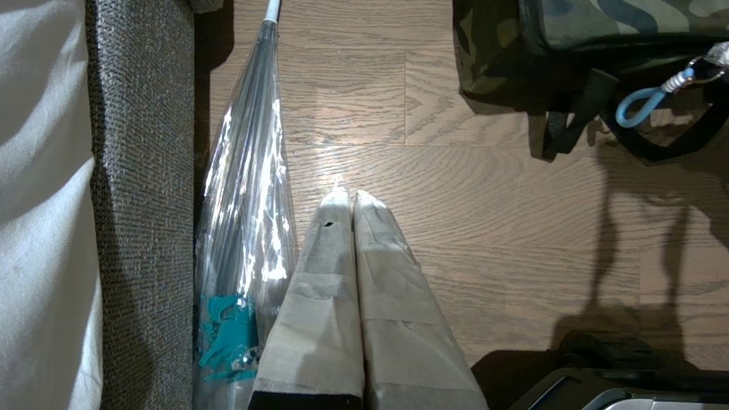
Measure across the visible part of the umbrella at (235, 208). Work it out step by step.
Actual size ≈ 11.1 cm
Opposite edges: (202, 208), (291, 210)
Size in the image = √((291 − 202)² + (210 − 208)²) = 89 px
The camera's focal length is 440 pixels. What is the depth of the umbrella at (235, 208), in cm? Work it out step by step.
Depth = focal length × actual size ÷ size in the image = 440 × 11.1 ÷ 89 = 54.9 cm
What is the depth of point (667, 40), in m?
0.418
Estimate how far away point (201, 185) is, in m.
0.577
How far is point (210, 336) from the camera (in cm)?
50.7
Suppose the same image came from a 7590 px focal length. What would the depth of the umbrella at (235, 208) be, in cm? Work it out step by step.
Depth = focal length × actual size ÷ size in the image = 7590 × 11.1 ÷ 89 = 946.6 cm
